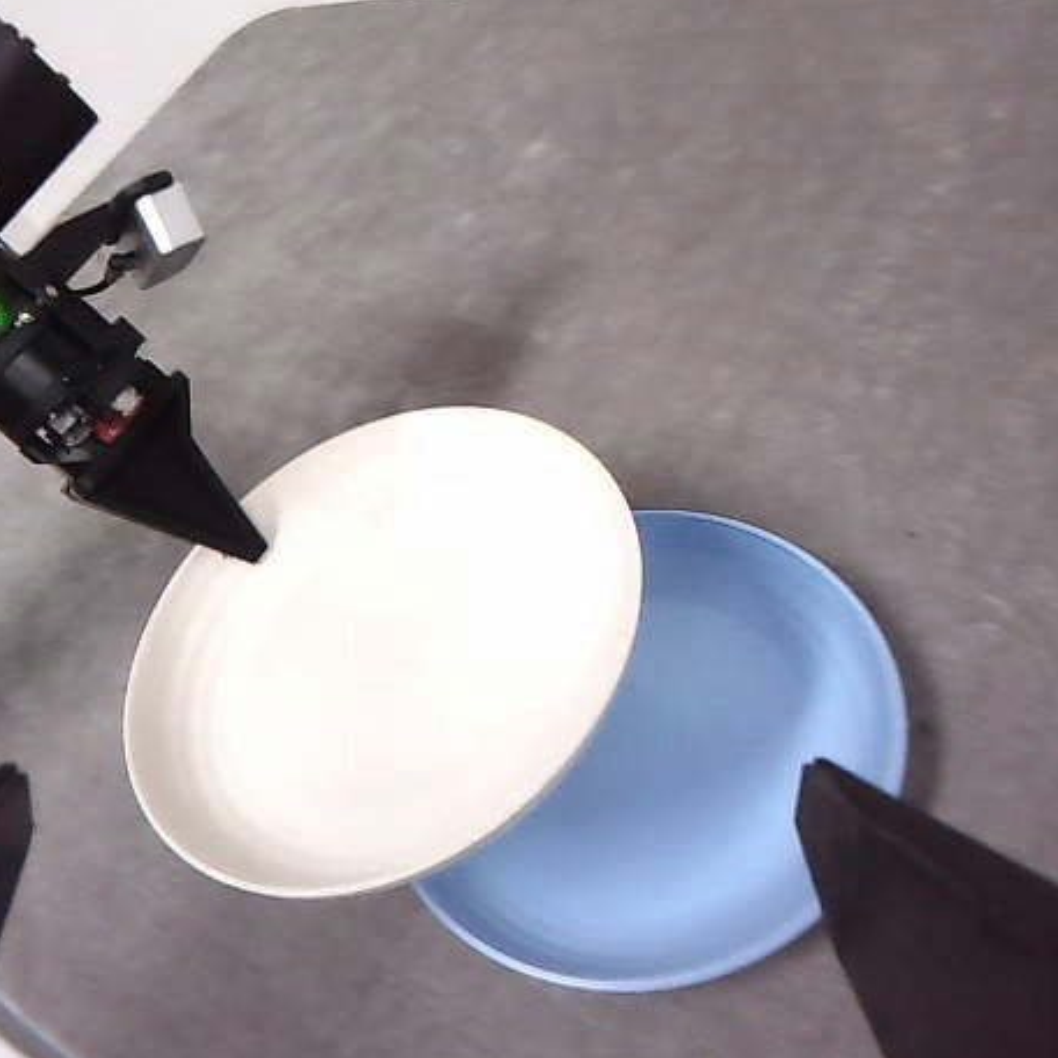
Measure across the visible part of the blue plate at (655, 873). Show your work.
Actual span: about 18.1 cm
Edges: (568, 985), (821, 563)
Span in pixels = sqrt((821 - 568)^2 + (985 - 563)^2) = 492 px
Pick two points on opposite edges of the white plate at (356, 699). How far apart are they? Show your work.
Actual span: about 19.6 cm
Edges: (184, 856), (587, 452)
Span in pixels = sqrt((587 - 184)^2 + (856 - 452)^2) = 571 px
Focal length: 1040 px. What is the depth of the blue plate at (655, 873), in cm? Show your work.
Depth = focal length * actual span / span in pixels = 1040 * 18.1 / 492 = 38.3 cm
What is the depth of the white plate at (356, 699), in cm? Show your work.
Depth = focal length * actual span / span in pixels = 1040 * 19.6 / 571 = 35.7 cm
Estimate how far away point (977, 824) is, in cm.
35.6
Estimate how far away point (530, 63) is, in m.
0.753
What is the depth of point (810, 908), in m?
0.346
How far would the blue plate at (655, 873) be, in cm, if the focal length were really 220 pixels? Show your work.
Depth = focal length * actual span / span in pixels = 220 * 18.1 / 492 = 8.1 cm
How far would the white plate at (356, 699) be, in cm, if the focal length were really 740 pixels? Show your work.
Depth = focal length * actual span / span in pixels = 740 * 19.6 / 571 = 25.4 cm
